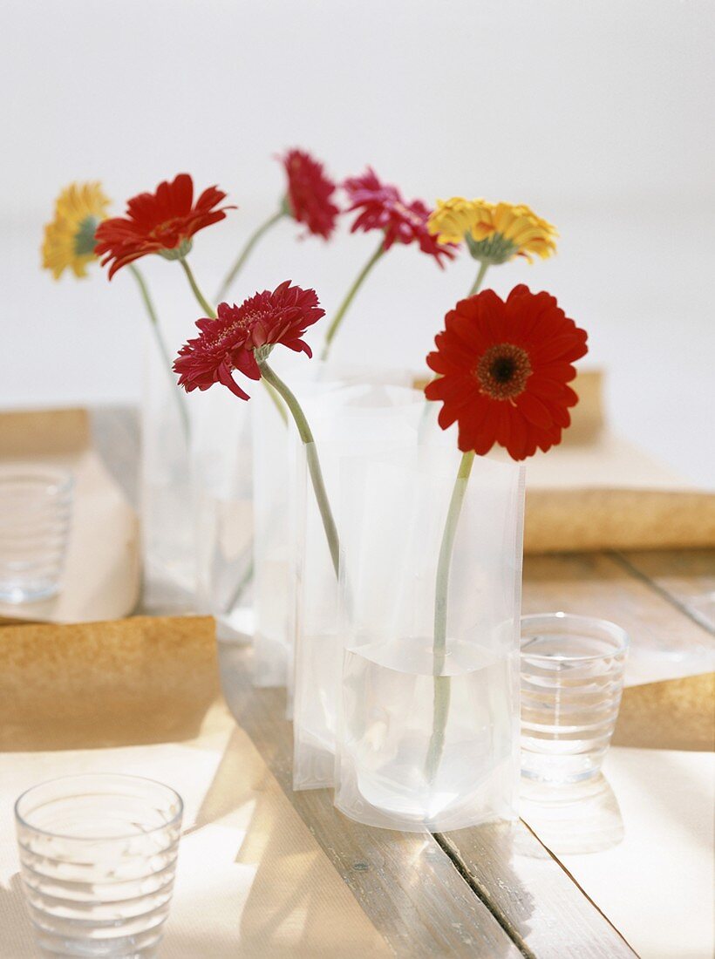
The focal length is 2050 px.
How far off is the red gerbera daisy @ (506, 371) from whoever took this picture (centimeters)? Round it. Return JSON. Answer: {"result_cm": 101}
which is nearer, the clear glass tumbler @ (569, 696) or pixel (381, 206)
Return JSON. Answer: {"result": "clear glass tumbler @ (569, 696)"}
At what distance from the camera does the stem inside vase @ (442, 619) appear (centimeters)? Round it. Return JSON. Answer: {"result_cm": 107}
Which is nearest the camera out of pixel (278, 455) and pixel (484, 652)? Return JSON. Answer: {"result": "pixel (484, 652)"}
